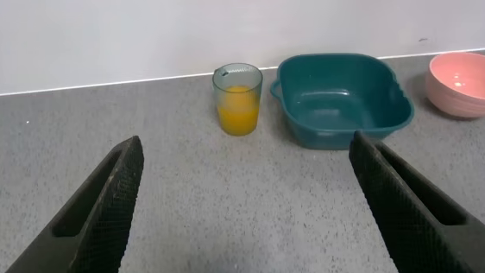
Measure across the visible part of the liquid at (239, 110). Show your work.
Actual span ≈ 6.9 cm
Opposite edges: (218, 110), (258, 110)
Span in pixels = 258 - 218 = 40 px
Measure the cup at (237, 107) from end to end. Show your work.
Actual span ≈ 12.7 cm
Opposite edges: (237, 63), (237, 135)
Span in pixels = 135 - 63 = 72 px
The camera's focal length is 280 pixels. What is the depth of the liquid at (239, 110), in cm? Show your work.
Distance from the camera = focal length * actual span / span in pixels = 280 * 6.9 / 40 = 48.3 cm
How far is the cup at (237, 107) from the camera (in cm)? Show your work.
Distance from the camera = focal length * actual span / span in pixels = 280 * 12.7 / 72 = 49.4 cm
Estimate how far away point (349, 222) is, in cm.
40.2
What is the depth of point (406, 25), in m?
0.61
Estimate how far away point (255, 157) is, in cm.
49.0
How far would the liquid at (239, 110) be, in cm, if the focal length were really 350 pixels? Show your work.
Distance from the camera = focal length * actual span / span in pixels = 350 * 6.9 / 40 = 60.4 cm
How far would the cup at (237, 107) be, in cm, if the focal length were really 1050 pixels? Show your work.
Distance from the camera = focal length * actual span / span in pixels = 1050 * 12.7 / 72 = 185.2 cm
